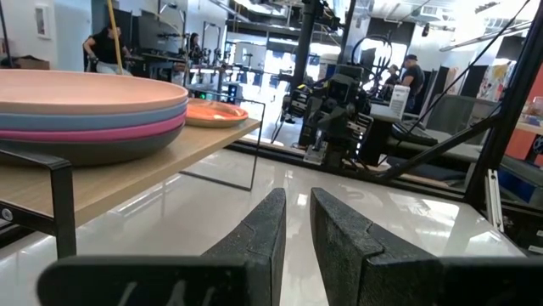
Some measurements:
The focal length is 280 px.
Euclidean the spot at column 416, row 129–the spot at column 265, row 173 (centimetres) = 80.8
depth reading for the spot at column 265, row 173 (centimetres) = 66.7
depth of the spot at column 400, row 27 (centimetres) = 464.6
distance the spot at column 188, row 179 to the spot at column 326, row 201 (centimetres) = 51.6
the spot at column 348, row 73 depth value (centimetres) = 61.2
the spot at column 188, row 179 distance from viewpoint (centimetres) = 56.8
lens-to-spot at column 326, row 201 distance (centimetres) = 9.1
